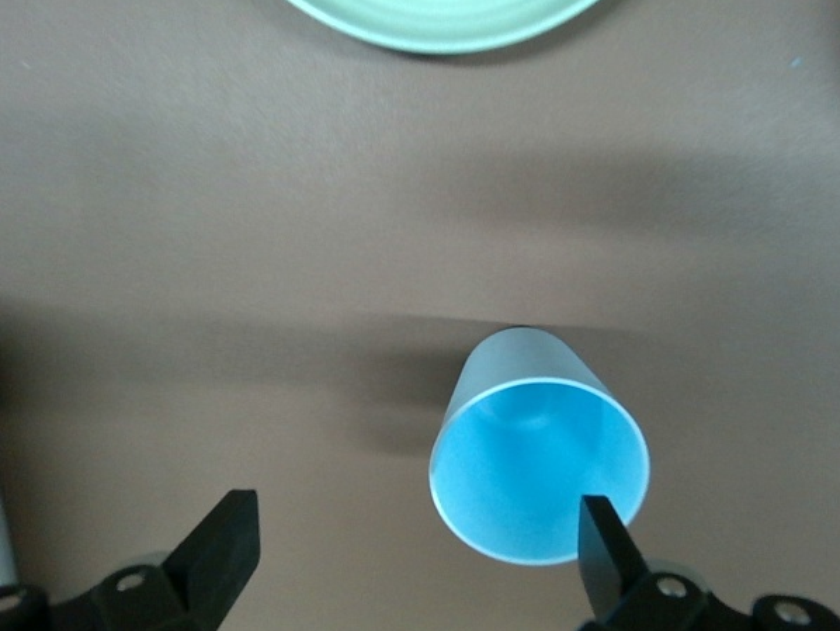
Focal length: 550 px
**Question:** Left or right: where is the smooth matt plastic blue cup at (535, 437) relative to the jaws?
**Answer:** right

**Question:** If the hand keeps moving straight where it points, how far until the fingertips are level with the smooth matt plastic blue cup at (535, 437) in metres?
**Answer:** 0.103 meters

